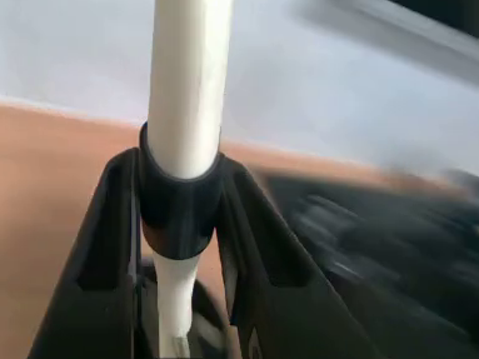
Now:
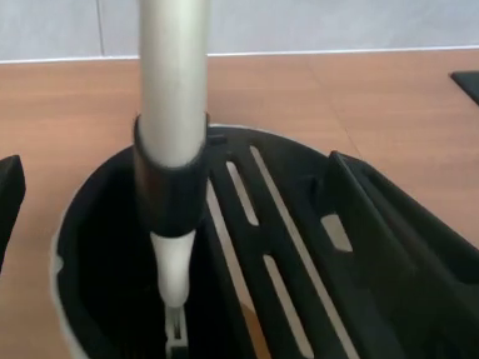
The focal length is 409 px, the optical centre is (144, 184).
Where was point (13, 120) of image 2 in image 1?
out of view
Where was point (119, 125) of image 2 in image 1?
[35, 180]
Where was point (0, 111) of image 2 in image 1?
out of view
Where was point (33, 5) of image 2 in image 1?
out of view
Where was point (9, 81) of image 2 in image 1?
out of view
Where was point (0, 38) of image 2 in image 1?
out of view
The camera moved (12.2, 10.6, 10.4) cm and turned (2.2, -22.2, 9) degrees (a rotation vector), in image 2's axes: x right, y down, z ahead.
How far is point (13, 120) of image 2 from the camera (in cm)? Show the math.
Match in image 1: out of view, so can't triangulate
Depth by eye: about 56.4 cm
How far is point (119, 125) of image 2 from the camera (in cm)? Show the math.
Match in image 1: (35, 180)
Lens distortion: small
With the camera's turn undone = (35, 180) rotated by (-2.2, 22.2, -9) degrees = (198, 200)
Shift in x = 198 - 119 = 79 px
Pixels from centre = 198 - 144 = 54 px
Depth = (focal length * move right - pixels from centre * move ahead) / shift = (409 * 12.2 - 54 * 10.4) / 79 = (4989.8 - 561.6) / 79 = 4428.2 / 79 = 56.1 cm
